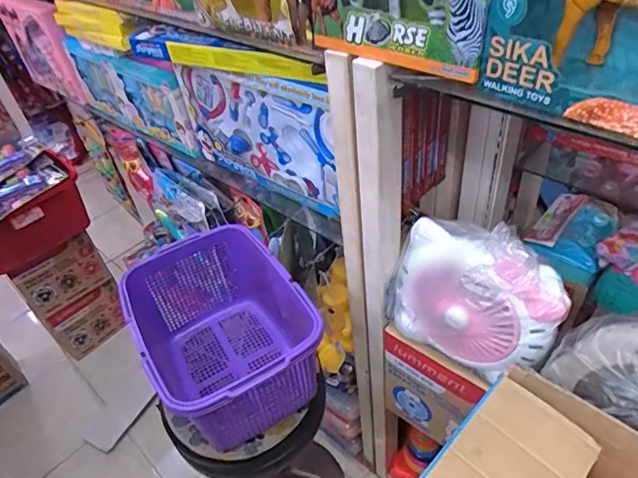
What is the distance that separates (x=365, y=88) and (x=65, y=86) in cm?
113.2

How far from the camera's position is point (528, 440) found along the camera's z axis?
589 millimetres

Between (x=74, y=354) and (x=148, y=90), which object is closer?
(x=148, y=90)

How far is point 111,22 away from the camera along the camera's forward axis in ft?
3.53

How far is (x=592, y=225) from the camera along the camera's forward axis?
1108 millimetres

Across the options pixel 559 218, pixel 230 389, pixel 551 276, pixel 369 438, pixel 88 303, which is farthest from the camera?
pixel 88 303

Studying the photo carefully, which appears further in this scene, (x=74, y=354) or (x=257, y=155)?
(x=74, y=354)

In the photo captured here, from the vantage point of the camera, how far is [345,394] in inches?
51.55

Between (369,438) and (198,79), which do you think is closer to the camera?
(198,79)

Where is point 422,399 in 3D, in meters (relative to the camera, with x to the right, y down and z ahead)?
(0.205, 0.317, 0.939)

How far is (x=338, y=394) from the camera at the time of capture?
4.303 feet

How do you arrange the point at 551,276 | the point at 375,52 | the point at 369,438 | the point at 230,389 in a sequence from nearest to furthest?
1. the point at 375,52
2. the point at 551,276
3. the point at 230,389
4. the point at 369,438

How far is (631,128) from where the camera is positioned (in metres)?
0.45

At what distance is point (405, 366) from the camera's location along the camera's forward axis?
923 millimetres

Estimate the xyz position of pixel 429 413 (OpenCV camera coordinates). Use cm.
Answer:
(22.4, 35.6, 96.9)

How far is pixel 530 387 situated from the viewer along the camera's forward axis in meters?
0.66

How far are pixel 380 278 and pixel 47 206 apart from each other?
1089 millimetres

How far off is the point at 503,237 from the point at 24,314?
7.579 ft

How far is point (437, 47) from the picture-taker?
1.753ft

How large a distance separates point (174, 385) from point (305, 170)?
1.749ft

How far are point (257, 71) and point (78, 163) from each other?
2090mm

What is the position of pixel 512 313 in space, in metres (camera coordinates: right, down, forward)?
(0.282, 0.109, 0.693)

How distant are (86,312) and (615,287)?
1.67 metres
